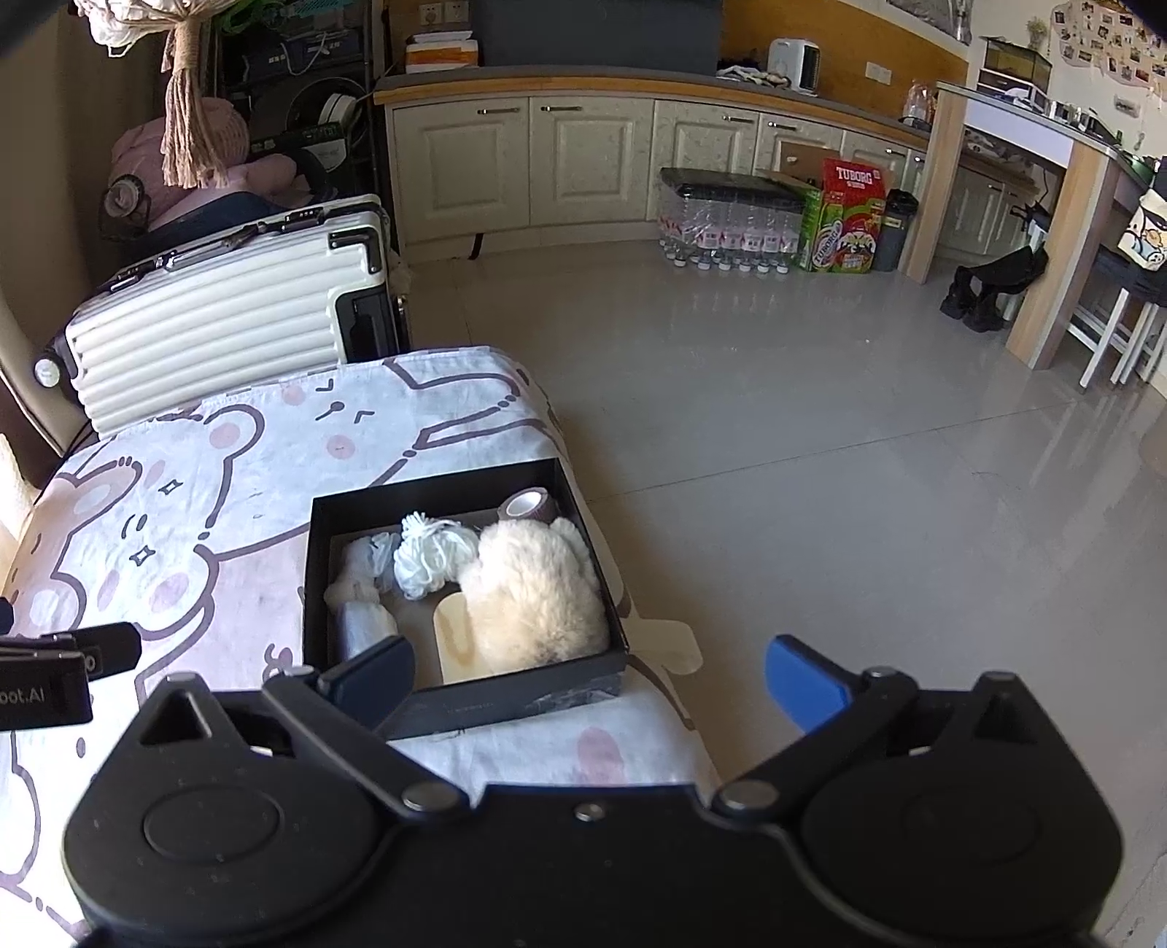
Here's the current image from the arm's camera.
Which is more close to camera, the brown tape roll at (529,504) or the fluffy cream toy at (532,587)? The fluffy cream toy is the nearer one.
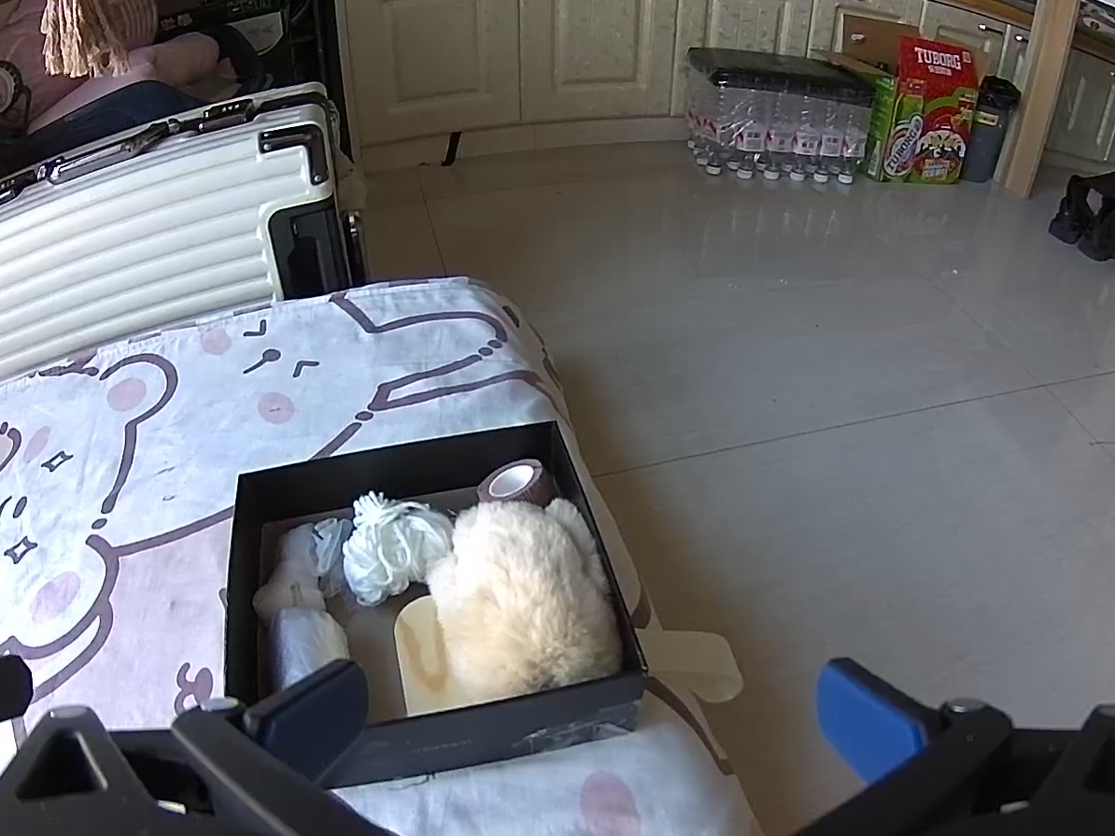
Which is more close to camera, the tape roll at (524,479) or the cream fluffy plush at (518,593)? The cream fluffy plush is the nearer one.
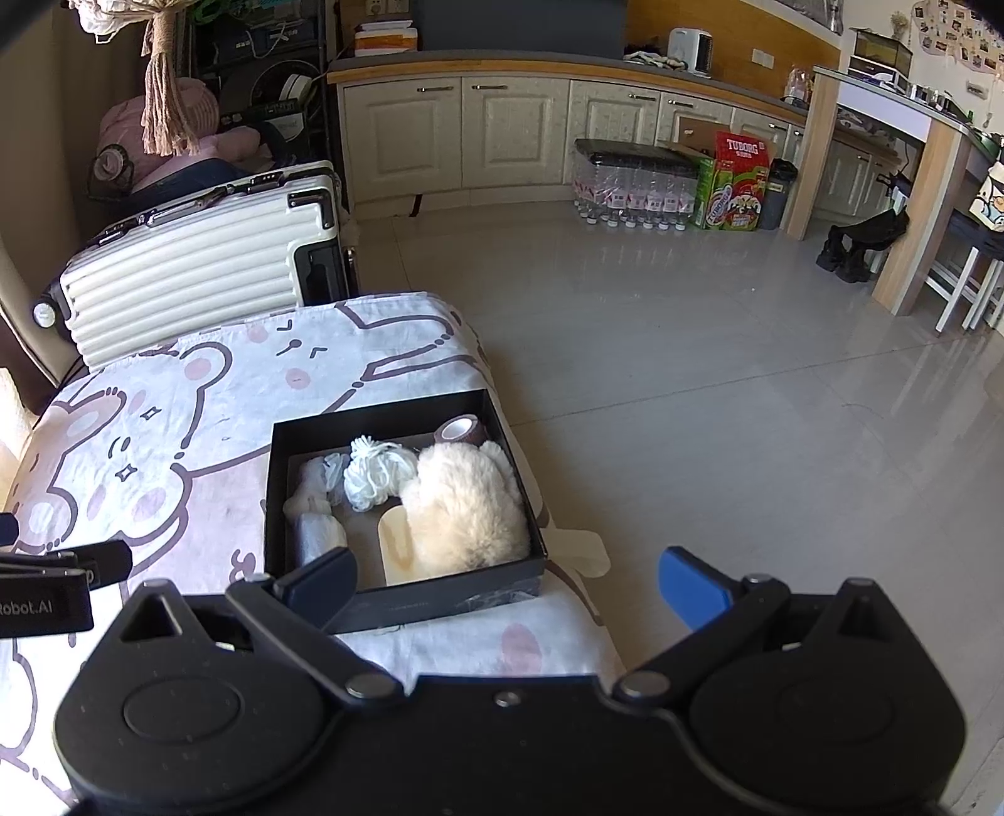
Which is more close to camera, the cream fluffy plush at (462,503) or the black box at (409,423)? The cream fluffy plush is the nearer one.
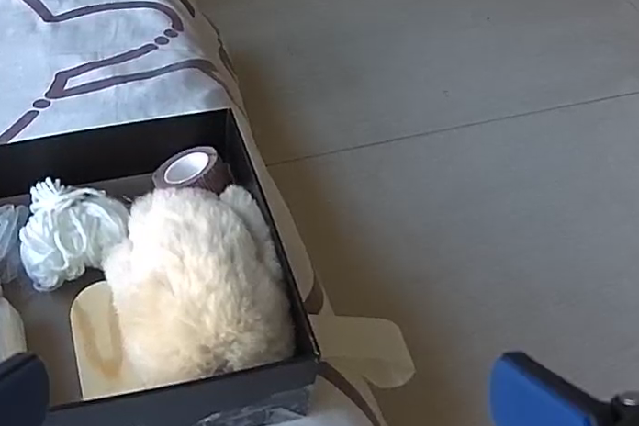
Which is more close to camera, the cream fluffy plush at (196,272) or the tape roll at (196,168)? The cream fluffy plush is the nearer one.
